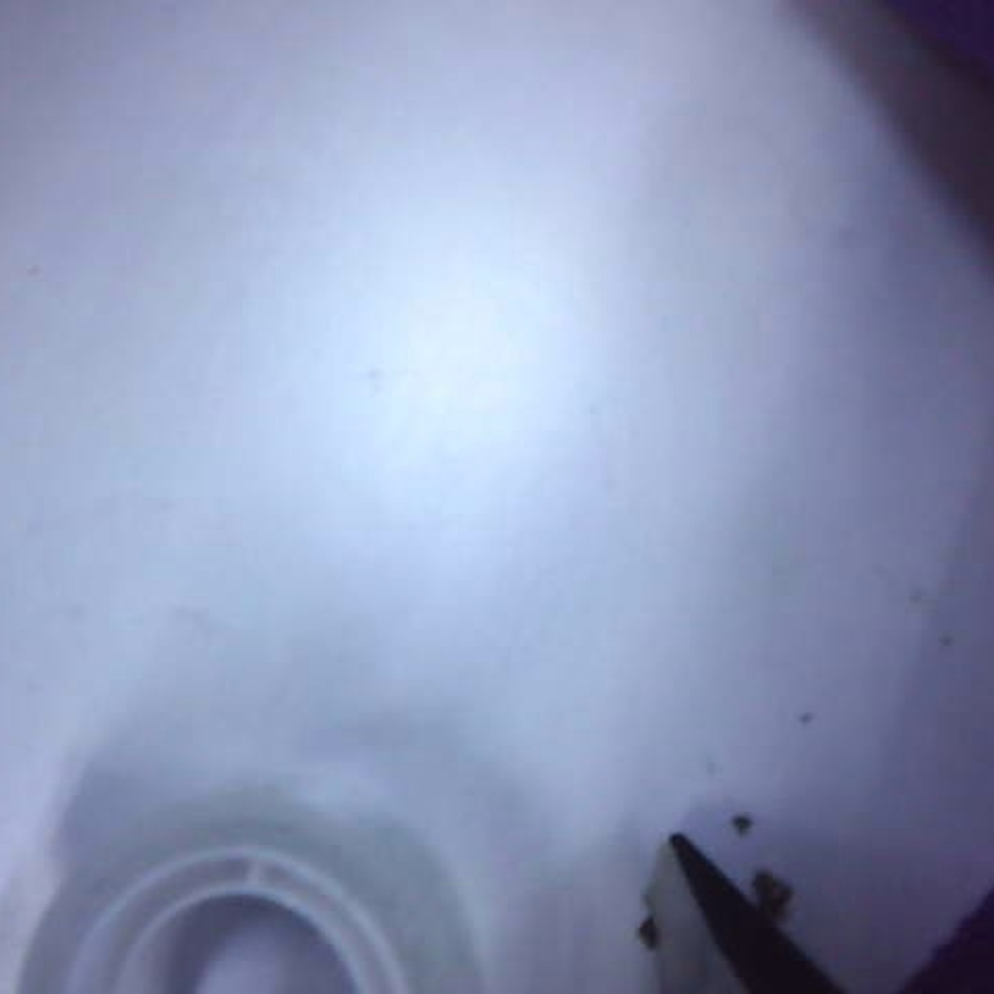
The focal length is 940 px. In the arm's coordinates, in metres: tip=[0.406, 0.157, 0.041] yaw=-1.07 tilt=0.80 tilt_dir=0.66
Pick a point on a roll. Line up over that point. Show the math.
Roll: pixel (255, 912)
Going straight down, the gripper lands at: (322, 847)
Offset right in the picture ≈ -0.007 m
Offset up in the picture ≈ -0.007 m
Picture right, in the arm's axes = (cos(yaw), sin(yaw)) = (cos(-1.07), sin(-1.07)) = (0.480, -0.877)
Picture up, in the arm's axes = (-sin(yaw), cos(yaw)) = (0.877, 0.480)
Move = offset right × picture right + offset up × picture up = -0.007 × (0.480, -0.877) + (-0.007) × (0.877, 0.480) = (-0.009, 0.003) m
Goal = tip + move = (0.406, 0.157) + (-0.009, 0.003) = (0.397, 0.160) m
Distance to move = √((-0.009)² + 0.003²) = 0.009 m
Lined up before moving (within 0.02 m)? 0.009 < 0.02, so yes
